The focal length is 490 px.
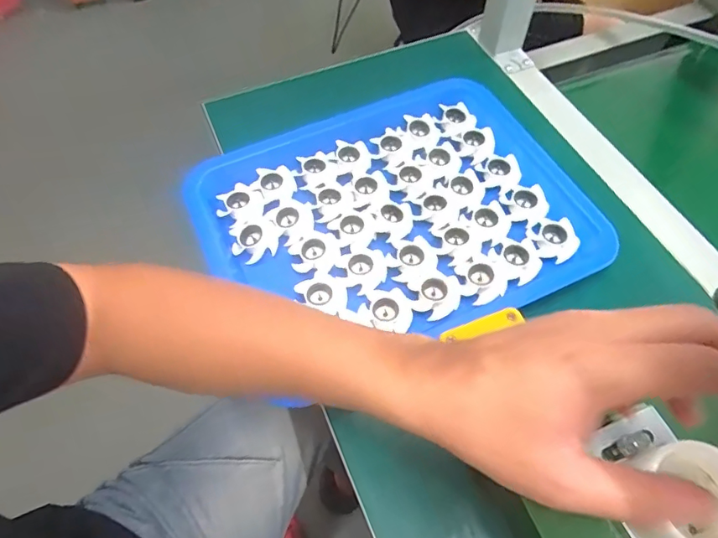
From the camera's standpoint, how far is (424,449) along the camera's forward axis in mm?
353

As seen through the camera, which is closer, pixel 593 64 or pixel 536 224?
pixel 536 224

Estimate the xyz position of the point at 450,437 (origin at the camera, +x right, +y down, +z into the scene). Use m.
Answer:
(0.041, 0.076, 0.218)

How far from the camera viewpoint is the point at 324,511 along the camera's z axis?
1.001 metres

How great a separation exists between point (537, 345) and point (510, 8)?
49.2cm

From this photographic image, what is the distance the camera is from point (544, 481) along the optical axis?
0.202 meters

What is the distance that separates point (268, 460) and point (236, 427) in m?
0.051

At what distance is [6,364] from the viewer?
0.831 feet

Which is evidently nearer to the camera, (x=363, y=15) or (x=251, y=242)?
(x=251, y=242)

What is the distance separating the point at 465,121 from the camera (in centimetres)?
52.1

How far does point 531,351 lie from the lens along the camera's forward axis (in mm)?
213

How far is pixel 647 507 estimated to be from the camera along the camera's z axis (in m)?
0.185

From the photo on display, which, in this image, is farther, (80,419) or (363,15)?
(363,15)

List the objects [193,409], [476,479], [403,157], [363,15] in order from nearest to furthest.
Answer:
[476,479], [403,157], [193,409], [363,15]

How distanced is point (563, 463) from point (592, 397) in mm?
30

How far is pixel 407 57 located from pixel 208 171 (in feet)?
1.066

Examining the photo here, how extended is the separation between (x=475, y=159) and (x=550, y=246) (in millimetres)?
121

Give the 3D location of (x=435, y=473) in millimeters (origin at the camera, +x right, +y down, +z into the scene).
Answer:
(55, 147, 349)

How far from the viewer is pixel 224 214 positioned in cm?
46.5

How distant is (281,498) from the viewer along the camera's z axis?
21.61 inches

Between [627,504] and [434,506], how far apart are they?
18.1cm

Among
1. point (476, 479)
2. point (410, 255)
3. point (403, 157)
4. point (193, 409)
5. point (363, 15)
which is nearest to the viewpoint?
point (476, 479)

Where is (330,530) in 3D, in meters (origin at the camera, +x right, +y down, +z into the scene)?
(-0.059, 0.552, 1.026)
